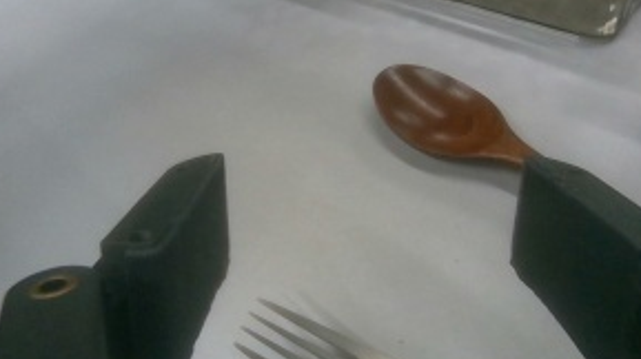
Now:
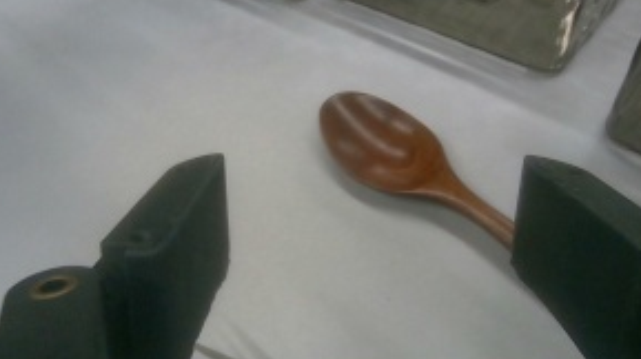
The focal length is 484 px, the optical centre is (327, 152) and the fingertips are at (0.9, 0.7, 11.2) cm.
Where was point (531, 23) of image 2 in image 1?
out of view
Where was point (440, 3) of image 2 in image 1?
out of view
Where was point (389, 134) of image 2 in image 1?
[446, 102]
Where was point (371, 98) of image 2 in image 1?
[425, 70]
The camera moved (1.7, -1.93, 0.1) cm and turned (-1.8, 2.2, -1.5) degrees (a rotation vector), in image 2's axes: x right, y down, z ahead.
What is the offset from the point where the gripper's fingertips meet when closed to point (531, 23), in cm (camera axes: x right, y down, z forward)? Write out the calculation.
Match in image 1: out of view, so can't triangulate
Depth by eye ≈ 21.6 cm
Right of the camera = (x - centre x) * depth / focal length = (531 - 327) * 21.6 / 484 = 9.1 cm
Down from the camera = (y - centre y) * depth / focal length = (23 - 152) * 21.6 / 484 = -5.8 cm
Offset = (right, down, depth) - fingertips = (9.1, -5.8, 21.6) - (0.9, 0.7, 11.2) = (8.2, -6.5, 10.4) cm
Would the fingertips close on that exact spot? no
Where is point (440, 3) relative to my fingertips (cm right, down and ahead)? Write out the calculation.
Match in image 1: out of view, so can't triangulate
Depth by eye ≈ 24.6 cm
Right of the camera = (x - centre x) * depth / focal length = (440 - 327) * 24.6 / 484 = 5.7 cm
Down from the camera = (y - centre y) * depth / focal length = (3 - 152) * 24.6 / 484 = -7.6 cm
Offset = (right, down, depth) - fingertips = (5.7, -7.6, 24.6) - (0.9, 0.7, 11.2) = (4.8, -8.3, 13.4) cm
Would the fingertips close on that exact spot? no
